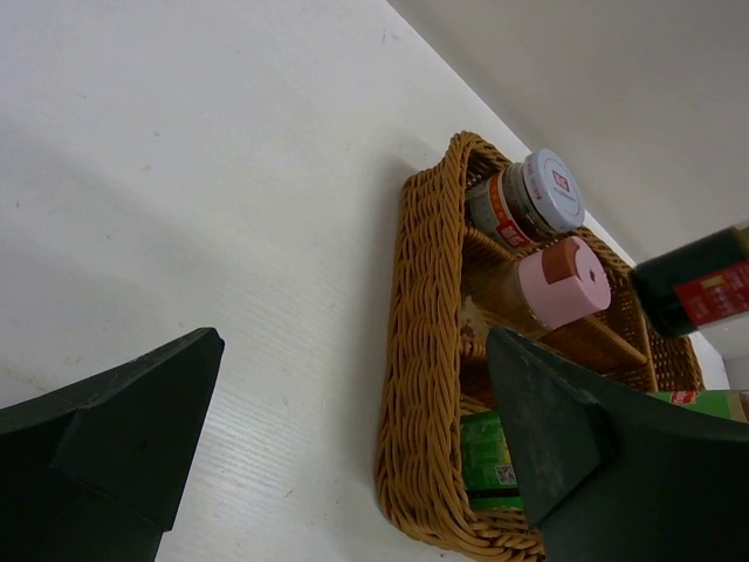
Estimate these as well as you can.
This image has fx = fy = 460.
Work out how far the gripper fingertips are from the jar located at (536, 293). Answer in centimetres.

about 16 cm

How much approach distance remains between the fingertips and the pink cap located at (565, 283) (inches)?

about 3 in

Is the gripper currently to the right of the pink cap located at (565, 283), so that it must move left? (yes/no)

no

